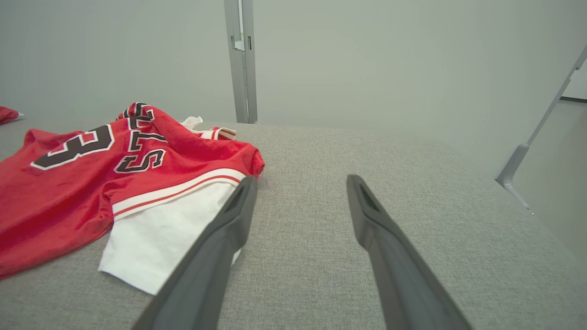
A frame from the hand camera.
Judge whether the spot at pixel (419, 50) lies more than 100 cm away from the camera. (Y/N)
N
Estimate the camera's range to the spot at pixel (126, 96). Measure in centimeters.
75.6 cm
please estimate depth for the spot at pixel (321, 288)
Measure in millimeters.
189 mm
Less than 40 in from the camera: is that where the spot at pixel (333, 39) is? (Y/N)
Y
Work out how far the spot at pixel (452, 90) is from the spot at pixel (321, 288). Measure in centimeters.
76.4 cm
